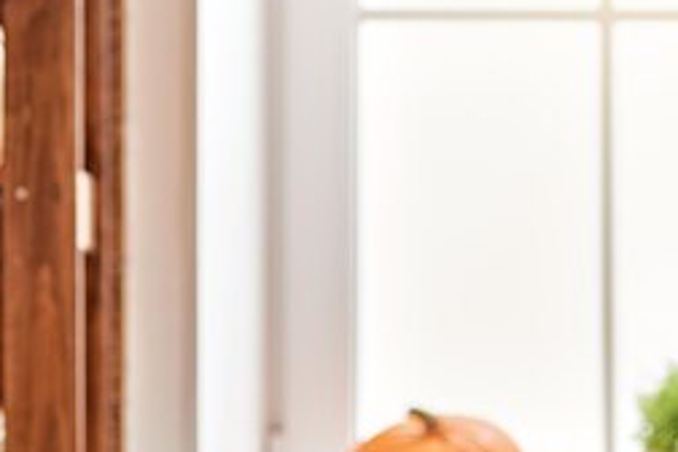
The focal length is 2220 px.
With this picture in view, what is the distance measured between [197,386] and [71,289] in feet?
0.70

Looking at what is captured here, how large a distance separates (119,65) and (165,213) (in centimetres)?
15

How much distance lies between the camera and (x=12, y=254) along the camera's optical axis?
2.00 meters

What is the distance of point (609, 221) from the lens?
8.07ft

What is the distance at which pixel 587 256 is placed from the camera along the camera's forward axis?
2476mm

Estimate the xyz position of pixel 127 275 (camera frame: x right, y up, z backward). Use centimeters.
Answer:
(-20, -5, -216)

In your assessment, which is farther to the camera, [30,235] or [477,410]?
[477,410]

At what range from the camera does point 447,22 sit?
98.3 inches

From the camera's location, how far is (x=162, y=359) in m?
2.17

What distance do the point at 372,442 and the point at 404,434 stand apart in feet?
0.12

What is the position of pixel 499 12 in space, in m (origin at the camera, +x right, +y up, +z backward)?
(0.18, 0.24, -2.48)

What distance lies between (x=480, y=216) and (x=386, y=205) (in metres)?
0.11

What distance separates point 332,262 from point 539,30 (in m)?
0.35

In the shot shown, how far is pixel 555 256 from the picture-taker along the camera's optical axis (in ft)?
8.13

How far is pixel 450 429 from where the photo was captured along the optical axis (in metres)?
2.25

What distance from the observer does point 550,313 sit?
2.48 meters

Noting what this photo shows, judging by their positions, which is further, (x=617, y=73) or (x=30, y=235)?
(x=617, y=73)

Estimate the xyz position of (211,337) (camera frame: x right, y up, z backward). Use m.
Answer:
(-0.13, -0.11, -2.21)

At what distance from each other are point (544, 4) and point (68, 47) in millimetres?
682

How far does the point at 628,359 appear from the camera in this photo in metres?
2.46
